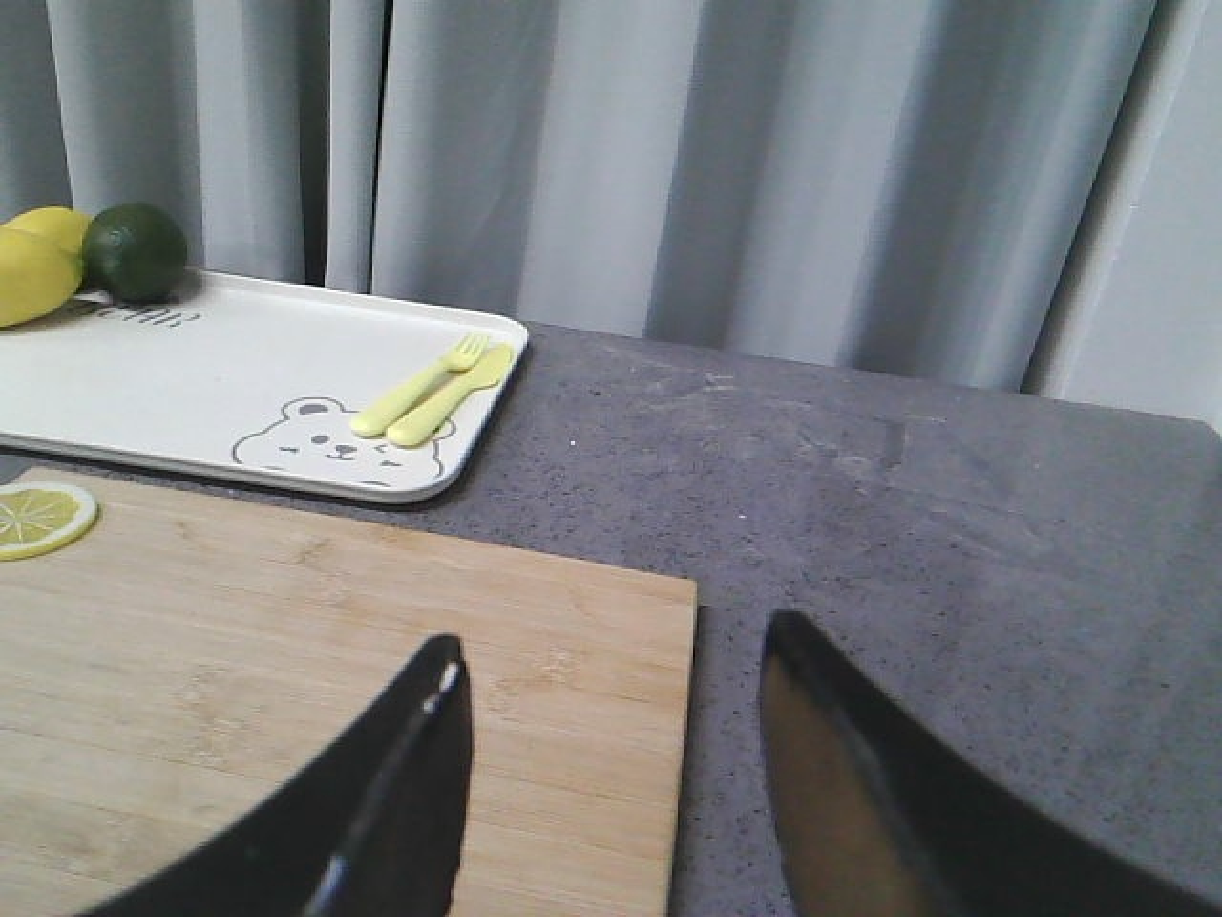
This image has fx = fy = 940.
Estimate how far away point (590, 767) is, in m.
0.329
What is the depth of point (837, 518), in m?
0.531
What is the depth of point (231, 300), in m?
0.699
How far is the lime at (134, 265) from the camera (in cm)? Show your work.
Actual size ~ 6.9 cm
Opposite edges: (134, 203), (134, 302)
Size in pixels = 302 - 203 = 99 px
Depth = focal length * actual size / size in pixels = 940 * 6.9 / 99 = 65.5 cm
